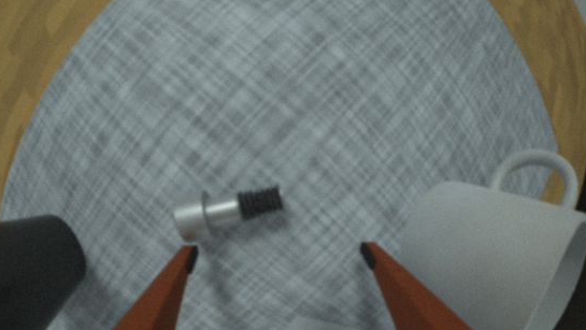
Would a move to the left bring the gripper in line with the bolt?
Yes.

Which one is the hand closer to, the surface at (397, 167) or the surface at (488, 80)? Reply in plain English.
The surface at (397, 167) is nearest.

Operator question: is the mug at pixel (495, 252) on the right of the gripper?
Yes.

how far do my fingers have to go to hit the cup at pixel (29, 276), each way
Reply in plain English.
12.7 cm left, 0.1 cm down and 3.8 cm back in the gripper frame.

